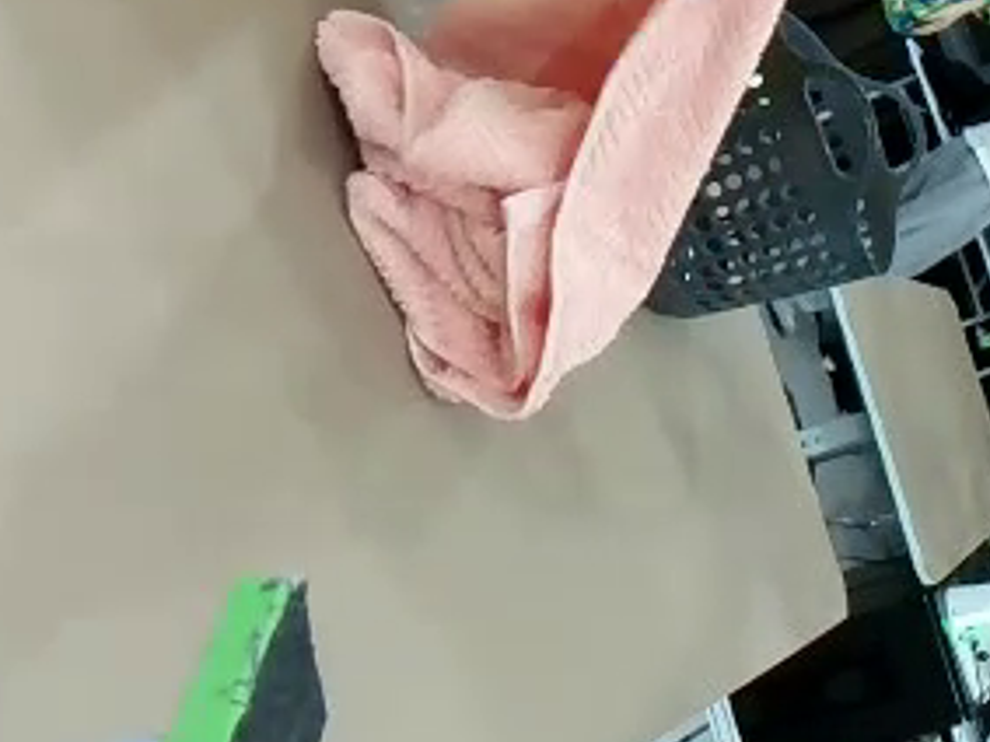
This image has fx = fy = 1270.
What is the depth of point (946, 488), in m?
2.284
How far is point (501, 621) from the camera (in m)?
0.703
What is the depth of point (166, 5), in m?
0.612
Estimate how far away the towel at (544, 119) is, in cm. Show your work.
True span ~ 23.4 cm
Endpoints: (329, 18), (693, 189)
Apparent span = sqrt((693 - 329)**2 + (189 - 18)**2) = 402 px
Depth = focal length * true span / apparent span = 1270 * 23.4 / 402 = 73.9 cm
